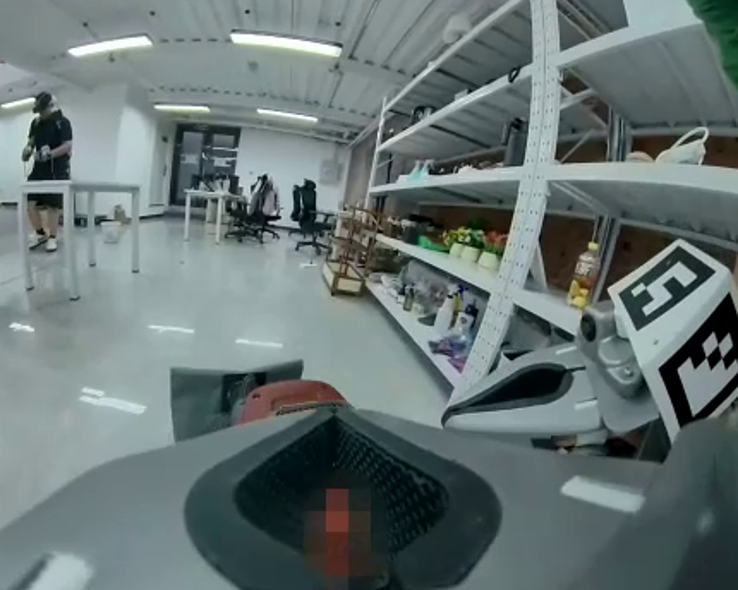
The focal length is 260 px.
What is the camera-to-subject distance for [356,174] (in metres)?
5.319

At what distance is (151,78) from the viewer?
2774 mm

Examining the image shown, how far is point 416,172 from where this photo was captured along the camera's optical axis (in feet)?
5.871

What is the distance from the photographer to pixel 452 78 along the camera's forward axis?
1.513 meters

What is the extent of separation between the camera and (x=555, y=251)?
4.371 feet

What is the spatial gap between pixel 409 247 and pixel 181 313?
150.1cm

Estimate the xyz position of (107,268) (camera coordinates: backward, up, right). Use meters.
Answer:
(-1.644, 0.229, -2.329)

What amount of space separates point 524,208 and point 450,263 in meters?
0.467

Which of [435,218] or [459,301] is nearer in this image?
[459,301]

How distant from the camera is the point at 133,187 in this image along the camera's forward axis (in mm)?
1438

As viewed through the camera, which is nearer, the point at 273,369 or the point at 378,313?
the point at 273,369

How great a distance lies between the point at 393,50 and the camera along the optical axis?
2.516 m

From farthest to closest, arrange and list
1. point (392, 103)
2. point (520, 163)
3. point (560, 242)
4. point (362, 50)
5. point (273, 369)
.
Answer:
point (362, 50), point (392, 103), point (560, 242), point (520, 163), point (273, 369)

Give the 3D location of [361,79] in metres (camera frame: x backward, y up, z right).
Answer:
(-3.365, 3.362, -0.023)

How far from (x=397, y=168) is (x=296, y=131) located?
3.529 m

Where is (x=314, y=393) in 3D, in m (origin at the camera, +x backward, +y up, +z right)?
(-0.402, -0.162, -0.085)

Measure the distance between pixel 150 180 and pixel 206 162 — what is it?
1417 millimetres

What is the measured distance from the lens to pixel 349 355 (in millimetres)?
1414

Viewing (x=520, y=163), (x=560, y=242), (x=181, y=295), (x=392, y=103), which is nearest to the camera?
(x=520, y=163)

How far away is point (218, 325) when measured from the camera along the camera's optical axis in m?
1.364

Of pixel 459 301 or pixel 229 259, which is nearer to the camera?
pixel 459 301

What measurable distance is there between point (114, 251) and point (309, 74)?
149.94 inches

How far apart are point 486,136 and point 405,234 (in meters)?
0.883
